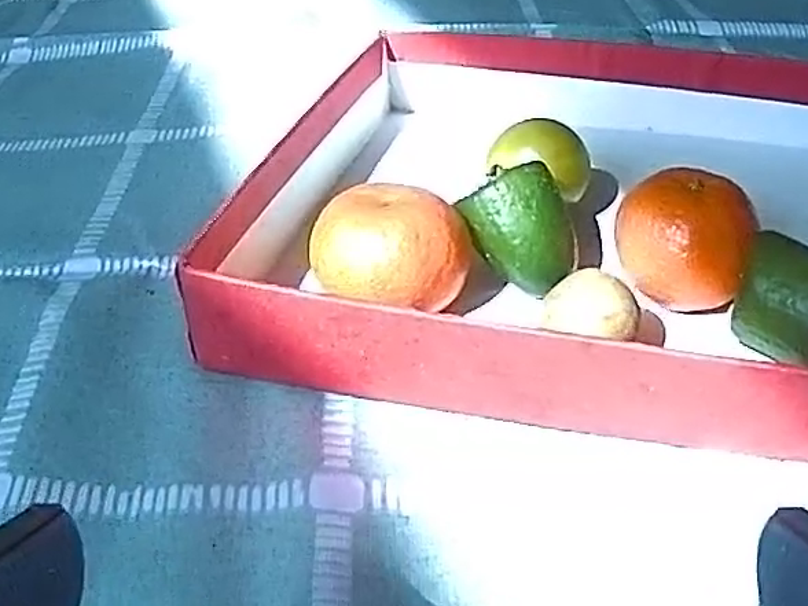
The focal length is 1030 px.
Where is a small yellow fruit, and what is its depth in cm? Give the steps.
Position in the image: (588, 303)
Edge pixels: (546, 295), (640, 310)
Span in the image = √((640 - 546)² + (310 - 295)²) = 95 px
Physical span ≈ 2.6 cm
Depth = focal length × physical span / span in the image = 1030 × 2.6 / 95 = 28.2 cm
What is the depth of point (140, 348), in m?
0.295
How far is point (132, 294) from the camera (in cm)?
31.6
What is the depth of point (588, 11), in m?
0.542
